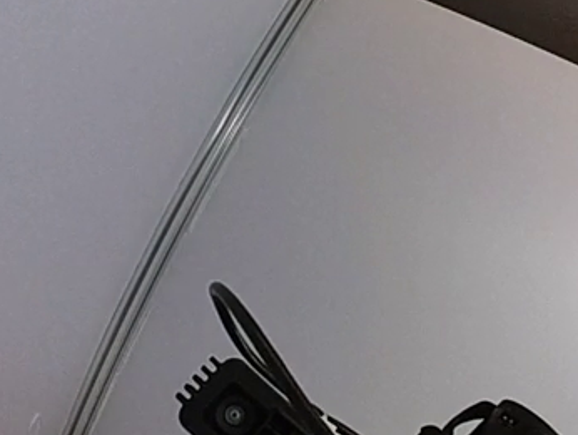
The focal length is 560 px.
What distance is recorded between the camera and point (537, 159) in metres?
0.751

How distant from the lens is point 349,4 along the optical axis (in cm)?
88.6

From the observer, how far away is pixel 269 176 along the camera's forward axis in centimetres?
85.8

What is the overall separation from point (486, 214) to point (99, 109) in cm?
53.0

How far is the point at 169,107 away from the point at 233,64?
0.144 metres

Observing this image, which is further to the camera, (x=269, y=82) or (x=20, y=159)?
(x=269, y=82)

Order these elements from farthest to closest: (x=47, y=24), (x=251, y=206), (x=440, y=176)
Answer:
(x=251, y=206) → (x=440, y=176) → (x=47, y=24)

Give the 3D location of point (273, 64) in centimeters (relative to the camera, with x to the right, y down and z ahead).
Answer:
(-2.9, -24.8, 89.9)

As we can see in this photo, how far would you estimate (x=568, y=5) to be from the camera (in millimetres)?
2007

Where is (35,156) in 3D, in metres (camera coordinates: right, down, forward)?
(-0.279, -0.064, 0.577)

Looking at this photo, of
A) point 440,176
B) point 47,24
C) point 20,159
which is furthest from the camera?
point 440,176

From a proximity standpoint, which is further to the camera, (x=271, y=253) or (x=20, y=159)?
(x=271, y=253)

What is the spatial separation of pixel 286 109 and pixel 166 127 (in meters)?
0.203

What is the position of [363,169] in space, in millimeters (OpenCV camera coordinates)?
(109, -70, 819)

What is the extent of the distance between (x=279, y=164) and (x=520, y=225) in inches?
14.45

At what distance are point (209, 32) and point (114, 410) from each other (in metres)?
0.595

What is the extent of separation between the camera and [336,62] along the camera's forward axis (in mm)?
869

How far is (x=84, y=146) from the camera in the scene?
641 millimetres

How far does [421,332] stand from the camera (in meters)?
0.747

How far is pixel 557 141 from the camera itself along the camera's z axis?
2.451 feet

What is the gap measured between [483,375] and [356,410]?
0.595ft

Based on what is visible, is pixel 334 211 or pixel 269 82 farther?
pixel 269 82

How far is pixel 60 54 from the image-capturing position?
541 mm
